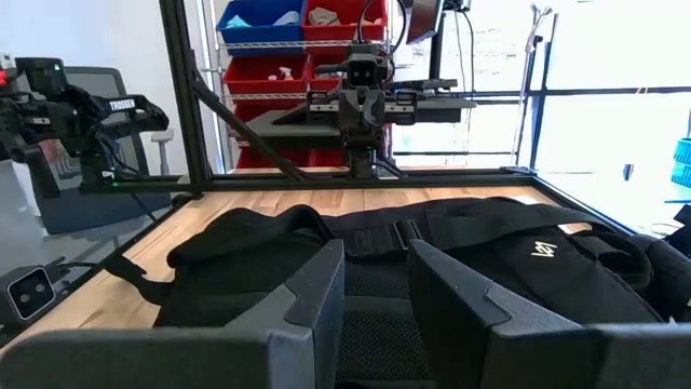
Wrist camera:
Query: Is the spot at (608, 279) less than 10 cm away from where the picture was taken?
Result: no
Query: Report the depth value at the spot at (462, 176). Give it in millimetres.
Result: Close to 794 mm.
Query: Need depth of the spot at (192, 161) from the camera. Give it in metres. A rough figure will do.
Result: Close to 0.74 m.
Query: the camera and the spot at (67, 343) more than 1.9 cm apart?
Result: yes
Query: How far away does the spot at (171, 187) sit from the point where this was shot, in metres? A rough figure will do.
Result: The camera is 0.76 m from the spot at (171, 187).
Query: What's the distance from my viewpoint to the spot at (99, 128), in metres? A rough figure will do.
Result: The spot at (99, 128) sits about 0.78 m away.
